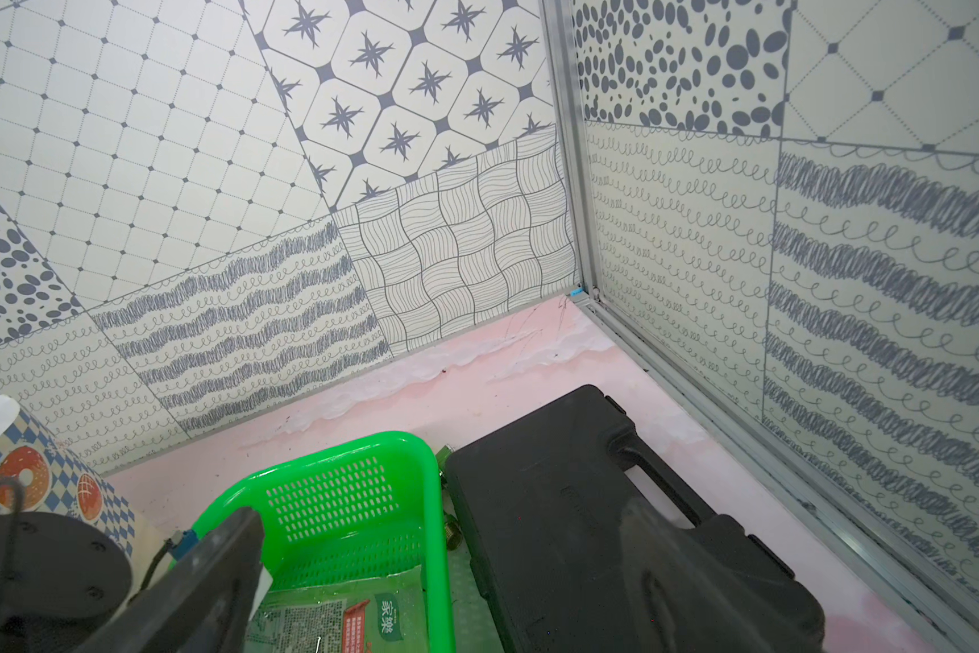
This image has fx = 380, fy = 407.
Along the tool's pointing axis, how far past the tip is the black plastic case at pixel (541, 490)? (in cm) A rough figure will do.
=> approximately 17 cm
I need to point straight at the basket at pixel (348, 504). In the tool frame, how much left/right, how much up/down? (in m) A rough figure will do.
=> 0.10 m to the left / 0.29 m down
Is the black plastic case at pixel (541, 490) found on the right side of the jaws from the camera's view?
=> yes
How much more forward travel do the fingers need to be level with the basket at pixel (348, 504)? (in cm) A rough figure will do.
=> approximately 22 cm
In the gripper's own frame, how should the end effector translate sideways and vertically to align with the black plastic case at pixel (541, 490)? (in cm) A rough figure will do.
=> 9 cm to the right / 20 cm down
